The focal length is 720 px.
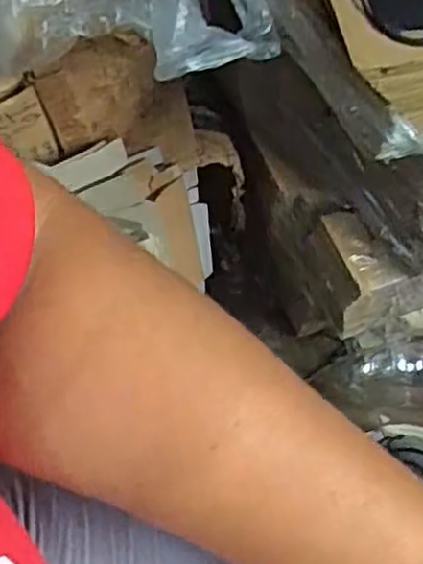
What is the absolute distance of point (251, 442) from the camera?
0.720 feet

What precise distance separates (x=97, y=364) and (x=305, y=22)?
31.3 cm

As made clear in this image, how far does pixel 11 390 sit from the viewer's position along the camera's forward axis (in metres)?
0.221

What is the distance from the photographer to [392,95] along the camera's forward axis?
407mm

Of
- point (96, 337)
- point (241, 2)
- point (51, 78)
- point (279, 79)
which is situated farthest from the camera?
point (279, 79)

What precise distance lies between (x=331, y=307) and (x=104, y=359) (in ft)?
1.647

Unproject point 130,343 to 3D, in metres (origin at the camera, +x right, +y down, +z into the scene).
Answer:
(-0.024, 0.018, 0.213)

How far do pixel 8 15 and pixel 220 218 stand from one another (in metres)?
0.349

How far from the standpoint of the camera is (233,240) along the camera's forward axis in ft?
2.626

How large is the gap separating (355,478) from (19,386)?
0.356 feet

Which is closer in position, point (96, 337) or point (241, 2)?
point (96, 337)

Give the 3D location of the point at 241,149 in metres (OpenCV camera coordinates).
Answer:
(0.030, -0.129, 0.705)

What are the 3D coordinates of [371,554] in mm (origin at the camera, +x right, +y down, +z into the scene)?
(50, 86, 219)

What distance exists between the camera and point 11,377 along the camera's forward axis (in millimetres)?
219

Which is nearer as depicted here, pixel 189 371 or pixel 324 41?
pixel 189 371

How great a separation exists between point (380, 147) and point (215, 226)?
367 millimetres

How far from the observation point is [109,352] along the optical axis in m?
0.212

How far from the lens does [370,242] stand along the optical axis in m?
0.640

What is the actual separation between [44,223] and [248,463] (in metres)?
0.096

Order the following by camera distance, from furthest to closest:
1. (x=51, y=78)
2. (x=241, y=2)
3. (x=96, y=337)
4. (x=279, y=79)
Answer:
(x=279, y=79) > (x=51, y=78) > (x=241, y=2) > (x=96, y=337)

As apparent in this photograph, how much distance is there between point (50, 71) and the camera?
520 millimetres

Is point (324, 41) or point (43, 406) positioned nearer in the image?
point (43, 406)

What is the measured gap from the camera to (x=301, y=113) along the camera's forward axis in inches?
26.35
